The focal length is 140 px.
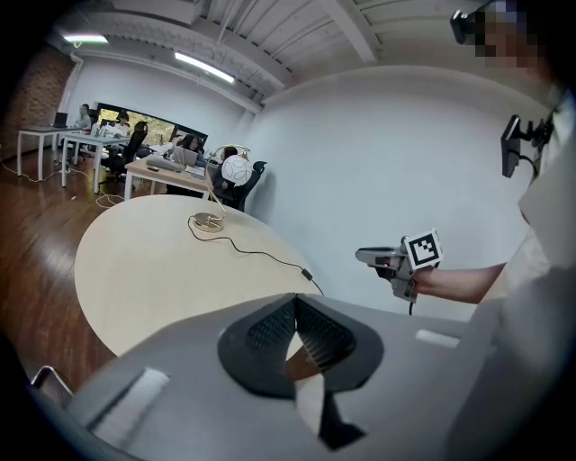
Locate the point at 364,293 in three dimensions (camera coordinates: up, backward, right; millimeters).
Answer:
(-427, -794, 496)

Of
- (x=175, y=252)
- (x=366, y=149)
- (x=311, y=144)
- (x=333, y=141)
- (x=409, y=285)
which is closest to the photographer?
(x=409, y=285)

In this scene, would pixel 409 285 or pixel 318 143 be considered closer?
pixel 409 285

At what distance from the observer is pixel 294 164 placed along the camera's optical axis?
4.745 ft

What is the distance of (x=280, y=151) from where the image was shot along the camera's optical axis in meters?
1.685

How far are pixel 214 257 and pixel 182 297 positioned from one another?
199mm

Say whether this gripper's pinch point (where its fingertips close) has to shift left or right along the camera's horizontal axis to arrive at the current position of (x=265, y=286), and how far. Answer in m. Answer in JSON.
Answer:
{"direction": "left", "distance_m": 0.091}

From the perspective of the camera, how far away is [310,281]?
60.8 cm

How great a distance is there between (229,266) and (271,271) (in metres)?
0.173

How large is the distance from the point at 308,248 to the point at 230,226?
0.693 meters

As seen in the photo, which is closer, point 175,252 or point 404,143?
point 175,252

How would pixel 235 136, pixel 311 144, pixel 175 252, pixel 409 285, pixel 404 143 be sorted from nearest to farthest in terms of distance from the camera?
pixel 409 285, pixel 175 252, pixel 404 143, pixel 311 144, pixel 235 136

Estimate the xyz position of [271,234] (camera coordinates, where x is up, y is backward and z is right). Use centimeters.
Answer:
(-2.9, -87.8, -11.9)

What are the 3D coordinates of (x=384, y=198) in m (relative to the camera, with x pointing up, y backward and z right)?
(0.212, -0.789, 0.635)

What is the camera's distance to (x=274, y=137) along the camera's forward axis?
1.877 meters

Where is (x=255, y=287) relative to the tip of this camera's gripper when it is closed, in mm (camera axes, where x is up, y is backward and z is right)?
(-138, -314, -122)

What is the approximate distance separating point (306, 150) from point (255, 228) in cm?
107.1

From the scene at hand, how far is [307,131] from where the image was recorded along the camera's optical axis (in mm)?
1380

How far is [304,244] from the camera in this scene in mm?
1199

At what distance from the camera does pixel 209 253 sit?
448 millimetres

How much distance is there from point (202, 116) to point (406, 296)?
14.285ft

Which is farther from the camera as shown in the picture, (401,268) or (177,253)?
(177,253)

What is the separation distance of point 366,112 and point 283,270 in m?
1.475

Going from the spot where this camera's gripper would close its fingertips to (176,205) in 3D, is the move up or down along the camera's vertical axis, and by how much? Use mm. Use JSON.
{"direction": "up", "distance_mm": 180}

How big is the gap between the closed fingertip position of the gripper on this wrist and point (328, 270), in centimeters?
97.6

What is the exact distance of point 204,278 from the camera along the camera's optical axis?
0.348 metres

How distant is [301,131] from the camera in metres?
1.447
